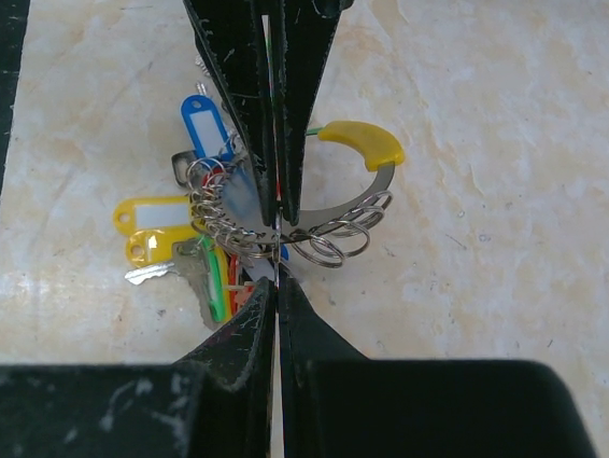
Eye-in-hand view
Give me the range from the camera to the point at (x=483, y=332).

About 296 mm.

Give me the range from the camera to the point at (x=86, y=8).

About 253 mm.

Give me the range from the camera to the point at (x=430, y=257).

About 295 mm.

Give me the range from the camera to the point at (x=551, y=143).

About 359 mm.

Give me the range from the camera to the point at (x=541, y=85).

About 371 mm.

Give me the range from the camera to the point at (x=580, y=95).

About 385 mm.

